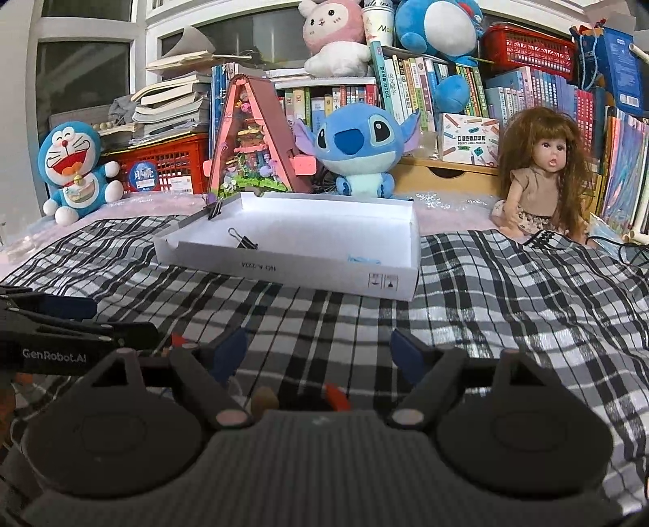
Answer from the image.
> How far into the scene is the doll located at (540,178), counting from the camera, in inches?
15.8 in.
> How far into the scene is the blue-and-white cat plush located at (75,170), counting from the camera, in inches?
20.0 in.
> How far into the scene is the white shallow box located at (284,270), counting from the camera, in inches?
11.4 in.
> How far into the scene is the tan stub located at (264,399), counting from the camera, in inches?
6.4 in.
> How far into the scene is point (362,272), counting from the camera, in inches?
10.6 in.
